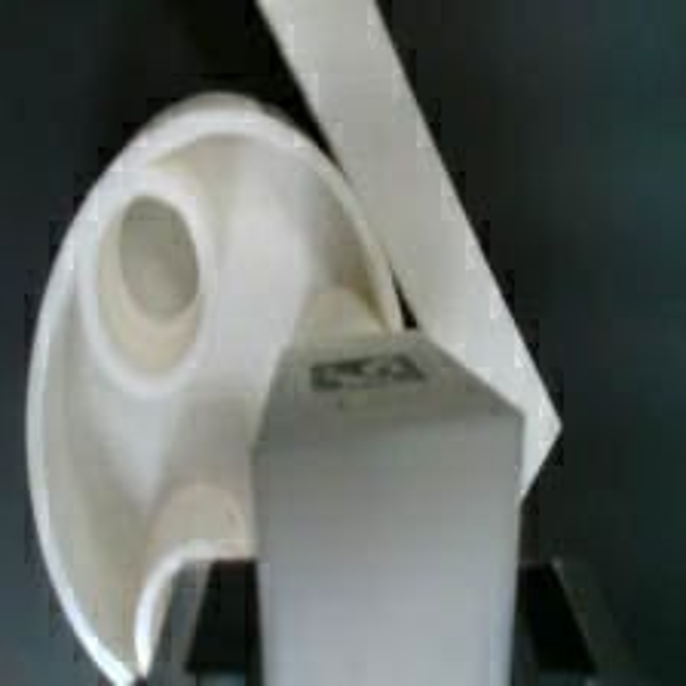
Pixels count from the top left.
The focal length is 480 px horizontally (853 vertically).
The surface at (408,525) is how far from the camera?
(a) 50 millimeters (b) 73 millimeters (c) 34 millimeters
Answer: (b)
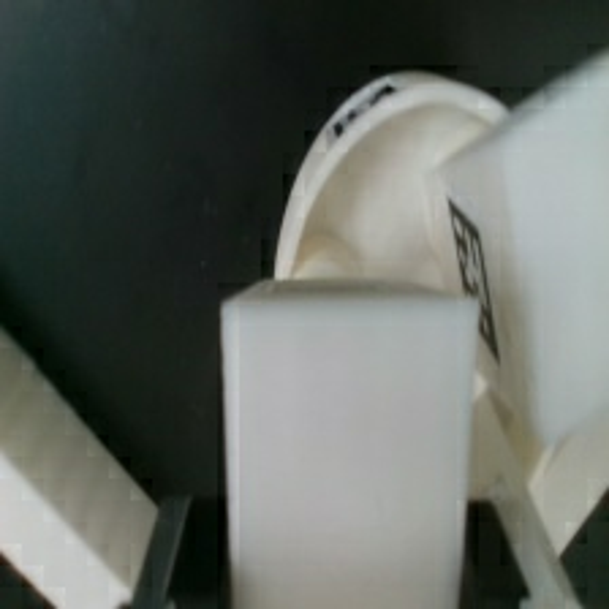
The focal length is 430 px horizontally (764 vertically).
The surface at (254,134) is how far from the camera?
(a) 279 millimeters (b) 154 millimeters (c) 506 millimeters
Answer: (b)
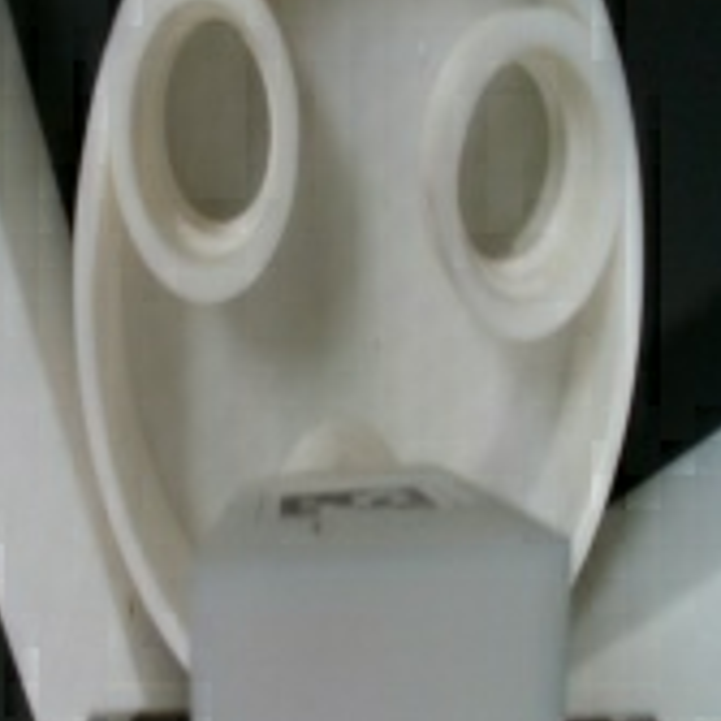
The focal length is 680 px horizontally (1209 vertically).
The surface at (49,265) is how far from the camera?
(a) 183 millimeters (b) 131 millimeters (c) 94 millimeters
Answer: (b)
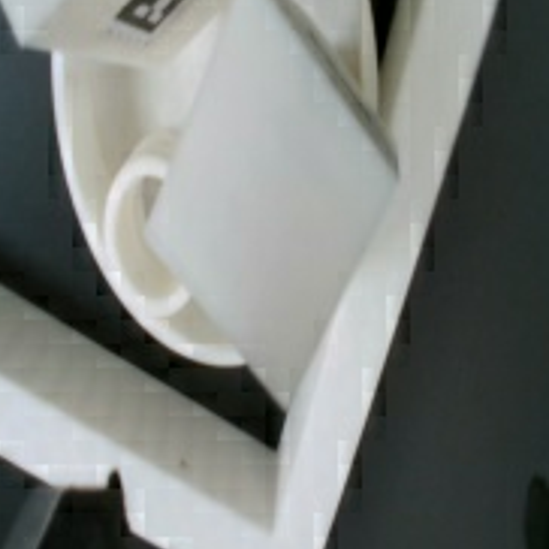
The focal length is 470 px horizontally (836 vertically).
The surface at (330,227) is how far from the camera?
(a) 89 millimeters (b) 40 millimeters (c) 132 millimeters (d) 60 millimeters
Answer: (a)
